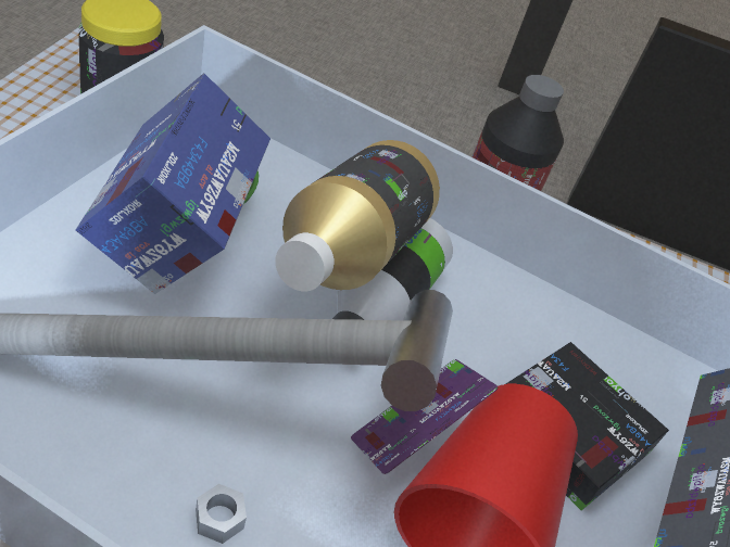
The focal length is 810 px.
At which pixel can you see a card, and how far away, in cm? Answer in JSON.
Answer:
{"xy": [420, 427], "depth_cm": 48.8}

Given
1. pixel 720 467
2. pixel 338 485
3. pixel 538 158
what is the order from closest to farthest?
pixel 720 467, pixel 338 485, pixel 538 158

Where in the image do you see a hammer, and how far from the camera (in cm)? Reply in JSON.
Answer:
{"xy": [228, 341], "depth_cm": 44.7}

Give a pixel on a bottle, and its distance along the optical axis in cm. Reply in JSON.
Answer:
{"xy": [356, 217], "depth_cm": 46.3}

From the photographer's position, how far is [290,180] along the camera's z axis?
0.68 metres

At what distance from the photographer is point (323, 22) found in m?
2.23

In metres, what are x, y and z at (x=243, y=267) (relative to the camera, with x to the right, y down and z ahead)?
(-0.089, -0.004, 0.599)

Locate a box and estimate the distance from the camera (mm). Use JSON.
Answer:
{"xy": [598, 420], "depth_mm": 531}

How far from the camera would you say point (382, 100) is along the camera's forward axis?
6.628ft

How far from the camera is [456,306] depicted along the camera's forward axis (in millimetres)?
619

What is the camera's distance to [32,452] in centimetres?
46.0

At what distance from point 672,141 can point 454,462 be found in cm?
143.8

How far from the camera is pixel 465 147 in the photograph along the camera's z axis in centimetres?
195.4

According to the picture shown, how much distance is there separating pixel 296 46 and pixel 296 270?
5.816 feet

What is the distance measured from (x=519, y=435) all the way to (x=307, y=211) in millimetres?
172

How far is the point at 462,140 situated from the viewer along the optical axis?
6.465 feet

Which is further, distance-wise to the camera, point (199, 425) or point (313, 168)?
point (313, 168)

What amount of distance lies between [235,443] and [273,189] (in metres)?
0.25

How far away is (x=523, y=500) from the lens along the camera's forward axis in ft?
1.35

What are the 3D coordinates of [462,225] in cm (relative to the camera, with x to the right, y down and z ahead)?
(8.0, -4.0, 67.0)
